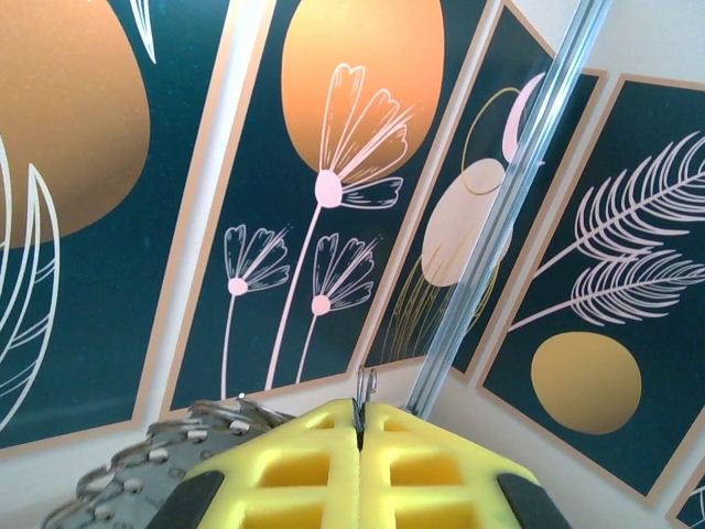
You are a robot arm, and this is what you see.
For this image, determine the depth of the surface at (x=461, y=403). In mm, please. Tell me briefly.
Answer:
From where the picture was taken, the surface at (x=461, y=403) is about 913 millimeters away.
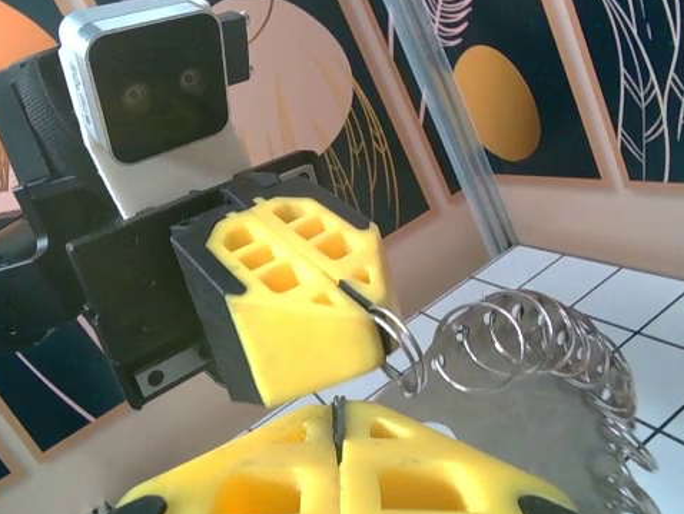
For this image, determine the depth of the surface at (x=382, y=258). In mm, please. Tell me briefly.
Answer:
From where the picture was taken, the surface at (x=382, y=258) is about 159 millimeters away.
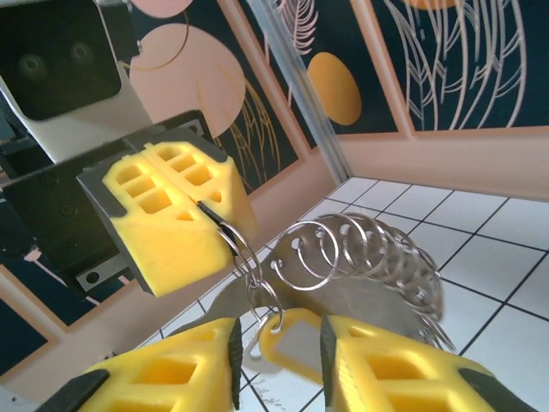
For this image, determine the depth of the surface at (x=210, y=147). In mm, please. Tell me briefly.
Answer:
From where the picture was taken, the surface at (x=210, y=147) is about 142 millimeters away.
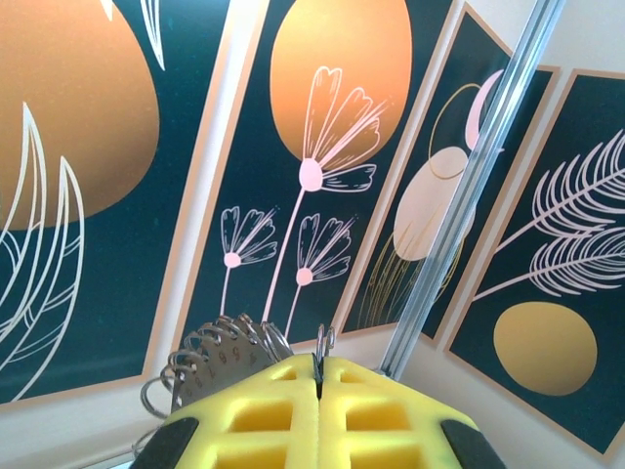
For this image, determine the depth of the surface at (x=34, y=191). In mm, please. Tell me briefly.
Answer:
From where the picture was taken, the surface at (x=34, y=191) is about 339 millimeters away.
